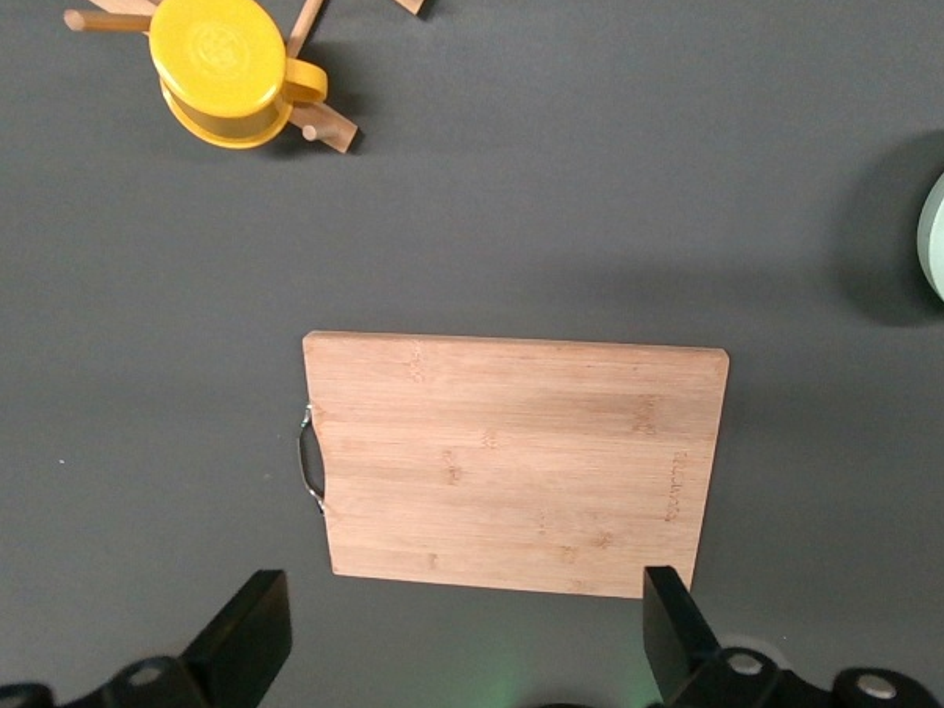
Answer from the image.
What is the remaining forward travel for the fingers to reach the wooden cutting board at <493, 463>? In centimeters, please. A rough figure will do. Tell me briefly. Around 34 cm to go.
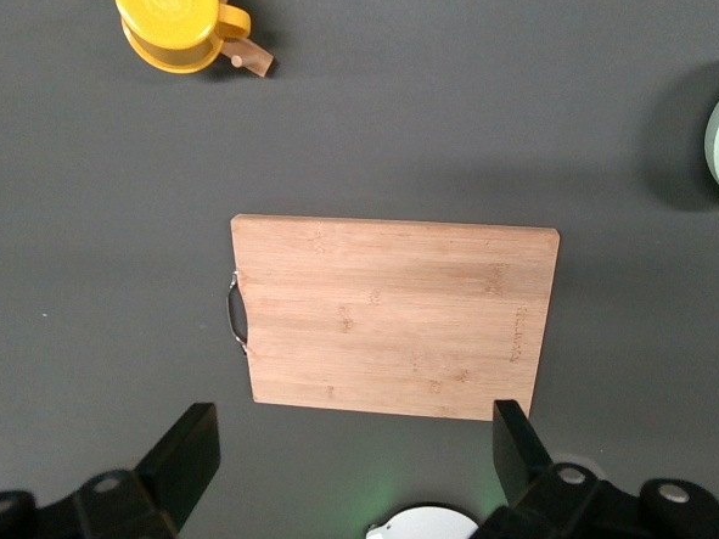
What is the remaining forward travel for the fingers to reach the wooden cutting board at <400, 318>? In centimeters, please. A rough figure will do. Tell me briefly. Around 34 cm to go.
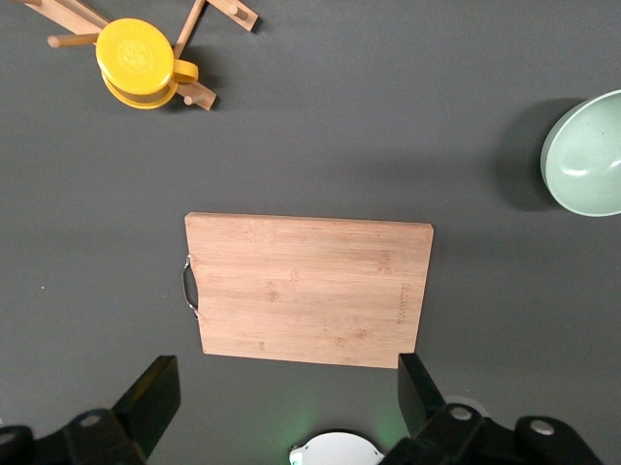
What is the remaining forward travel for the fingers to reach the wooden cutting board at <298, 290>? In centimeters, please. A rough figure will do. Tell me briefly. Around 37 cm to go.
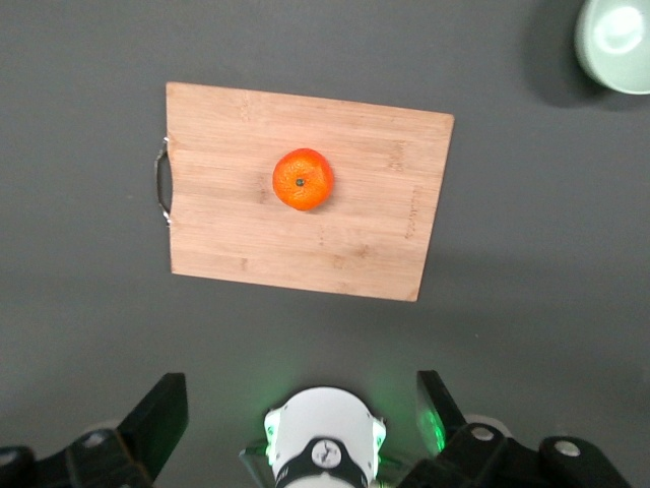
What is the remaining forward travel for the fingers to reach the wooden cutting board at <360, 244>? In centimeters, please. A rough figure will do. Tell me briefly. Around 34 cm to go.
